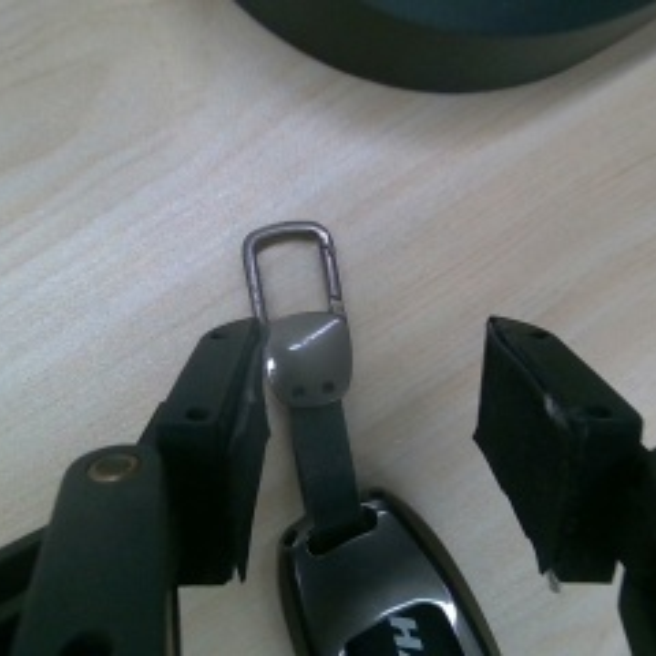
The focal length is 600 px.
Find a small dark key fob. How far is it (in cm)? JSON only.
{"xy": [375, 594], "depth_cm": 12.2}
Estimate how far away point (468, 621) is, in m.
0.12
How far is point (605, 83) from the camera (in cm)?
15.2
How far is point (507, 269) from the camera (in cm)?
14.8
